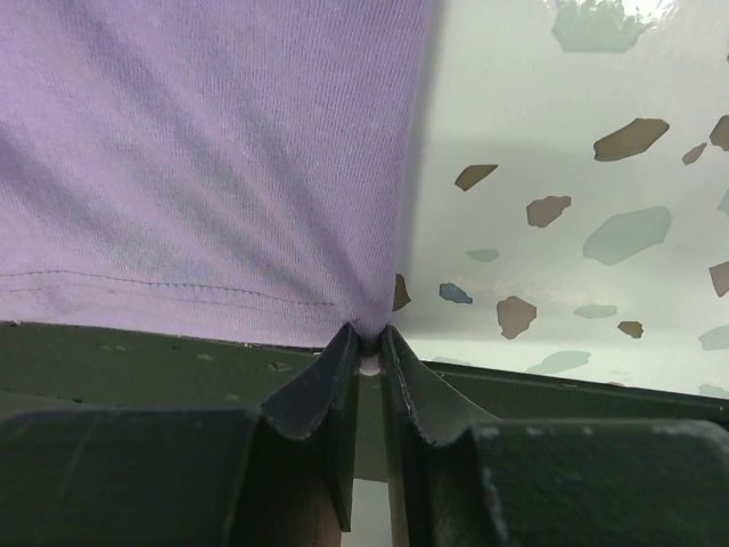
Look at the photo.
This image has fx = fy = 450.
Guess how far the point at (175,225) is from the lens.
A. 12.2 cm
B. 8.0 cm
A
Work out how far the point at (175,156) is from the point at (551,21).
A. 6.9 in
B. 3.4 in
B
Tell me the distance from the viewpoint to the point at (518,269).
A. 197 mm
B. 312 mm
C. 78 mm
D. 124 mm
D
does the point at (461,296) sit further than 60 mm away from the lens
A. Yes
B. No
A
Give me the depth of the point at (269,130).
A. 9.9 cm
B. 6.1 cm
A
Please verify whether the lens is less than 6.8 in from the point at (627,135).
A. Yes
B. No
A
